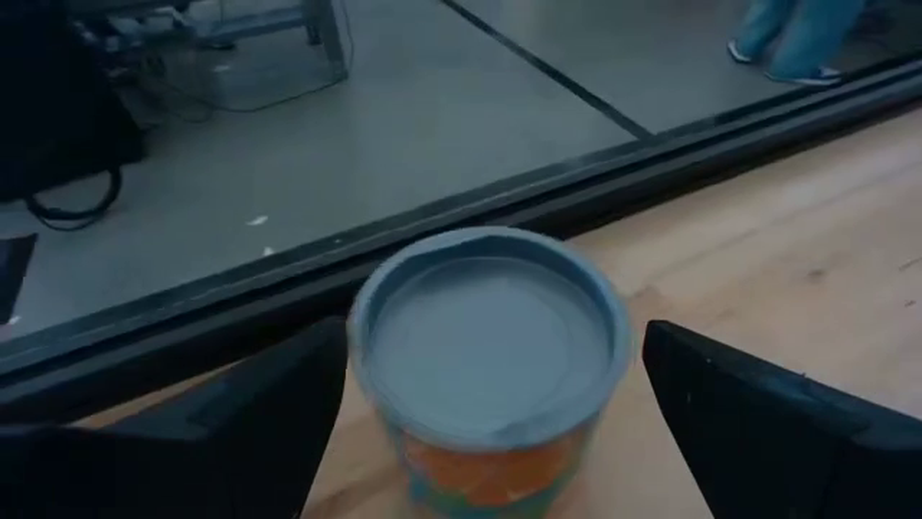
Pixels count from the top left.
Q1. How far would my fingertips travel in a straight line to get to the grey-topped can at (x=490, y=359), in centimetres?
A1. about 0.6 cm

